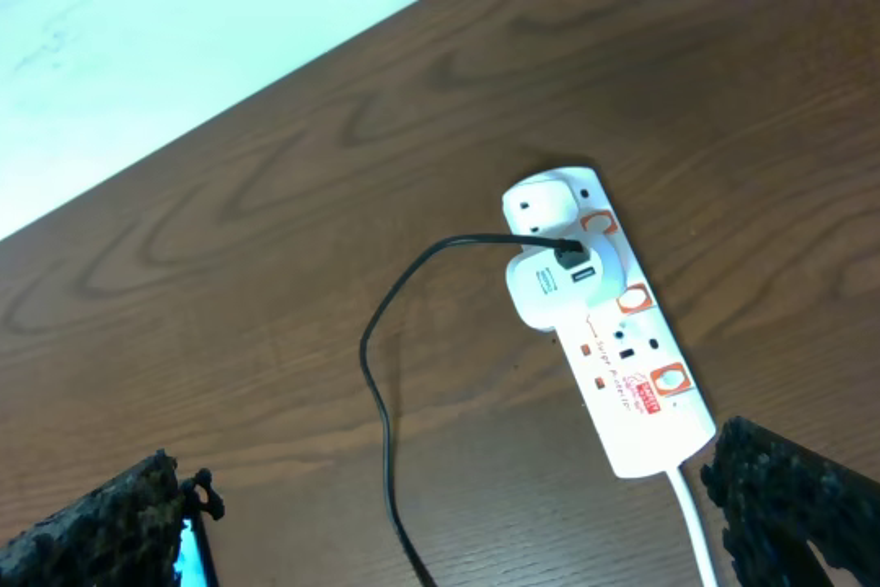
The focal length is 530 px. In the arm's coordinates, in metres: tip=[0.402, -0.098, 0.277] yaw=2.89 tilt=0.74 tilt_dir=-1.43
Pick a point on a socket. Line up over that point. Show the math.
Socket: at (616, 351)
Where the gripper would land: (570, 438)
Error right in the image ≈ 0.034 m
Error up in the image ≈ 0.054 m
Image right, in the arm's axes = (cos(yaw), sin(yaw)) = (cos(2.89), sin(2.89)) = (-0.969, 0.249)
Image up, in the arm's axes = (-sin(yaw), cos(yaw)) = (-0.249, -0.969)
Move = error right · image right + error up · image up = 0.034 · (-0.969, 0.249) + 0.054 · (-0.249, -0.969) = (-0.046, -0.044) m
New position = tip + move = (0.402, -0.098) + (-0.046, -0.044) = (0.356, -0.142) m
Distance to move = √((-0.046)² + (-0.044)²) = 0.064 m
Already lined up (within 0.02 m)? 0.064 ≥ 0.02, so no
